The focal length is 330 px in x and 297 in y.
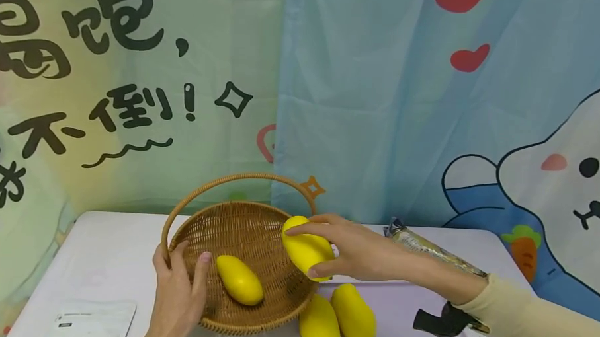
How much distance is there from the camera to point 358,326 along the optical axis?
0.549m

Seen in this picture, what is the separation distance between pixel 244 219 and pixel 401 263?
39.8cm

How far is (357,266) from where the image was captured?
0.372 metres

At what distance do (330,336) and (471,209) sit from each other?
1.623ft

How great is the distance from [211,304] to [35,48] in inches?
20.61

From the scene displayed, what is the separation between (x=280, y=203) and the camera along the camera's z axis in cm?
79.4

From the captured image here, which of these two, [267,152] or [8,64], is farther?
[267,152]

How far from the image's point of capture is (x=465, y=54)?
0.572m

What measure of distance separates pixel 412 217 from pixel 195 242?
0.544 metres

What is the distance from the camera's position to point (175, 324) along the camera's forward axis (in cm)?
40.3

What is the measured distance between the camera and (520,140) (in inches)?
26.77

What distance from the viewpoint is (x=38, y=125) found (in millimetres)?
513

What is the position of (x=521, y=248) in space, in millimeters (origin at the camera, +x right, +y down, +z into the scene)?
(506, 208, 798)

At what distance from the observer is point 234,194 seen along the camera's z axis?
0.788 metres

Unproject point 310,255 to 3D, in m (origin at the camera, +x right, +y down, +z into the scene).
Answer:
(0.014, 0.138, 0.457)

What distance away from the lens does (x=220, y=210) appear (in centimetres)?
64.1

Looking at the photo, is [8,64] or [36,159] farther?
[36,159]

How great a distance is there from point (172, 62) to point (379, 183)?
19.21 inches

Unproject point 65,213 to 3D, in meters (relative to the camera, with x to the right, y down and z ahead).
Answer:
(-0.496, 0.104, 0.638)

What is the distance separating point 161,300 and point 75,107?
0.397 metres
